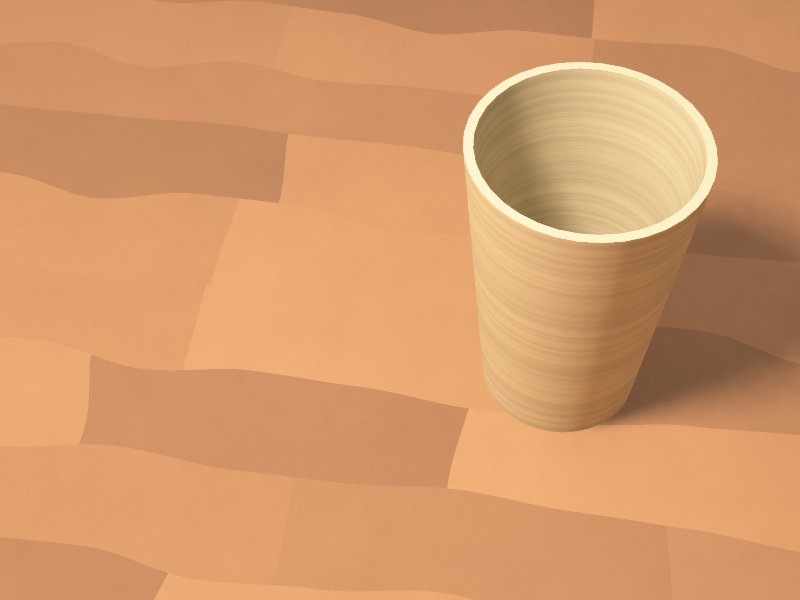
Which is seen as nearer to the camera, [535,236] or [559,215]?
[535,236]

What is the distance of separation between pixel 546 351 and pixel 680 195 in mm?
63

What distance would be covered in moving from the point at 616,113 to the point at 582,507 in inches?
4.98

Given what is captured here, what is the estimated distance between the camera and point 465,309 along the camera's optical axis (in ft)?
1.79

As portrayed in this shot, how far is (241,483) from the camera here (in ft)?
1.64

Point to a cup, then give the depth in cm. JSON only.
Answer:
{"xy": [579, 179], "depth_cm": 49.7}

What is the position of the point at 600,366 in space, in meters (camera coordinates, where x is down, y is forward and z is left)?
(0.021, 0.479, -0.063)

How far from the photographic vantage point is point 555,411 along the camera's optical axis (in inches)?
19.72

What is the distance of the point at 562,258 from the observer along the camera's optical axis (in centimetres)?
43.0

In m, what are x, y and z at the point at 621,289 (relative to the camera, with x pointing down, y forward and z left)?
(-0.003, 0.443, -0.064)

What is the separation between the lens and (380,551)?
483mm

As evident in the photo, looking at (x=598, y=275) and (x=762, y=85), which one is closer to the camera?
(x=598, y=275)

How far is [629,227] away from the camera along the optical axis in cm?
50.0

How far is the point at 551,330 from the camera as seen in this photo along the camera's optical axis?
0.46 meters

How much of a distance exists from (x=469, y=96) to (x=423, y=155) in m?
0.04

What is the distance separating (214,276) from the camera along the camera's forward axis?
0.55 meters

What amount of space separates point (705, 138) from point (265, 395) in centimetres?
17.3

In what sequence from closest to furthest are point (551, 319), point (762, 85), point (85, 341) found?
point (551, 319) < point (85, 341) < point (762, 85)
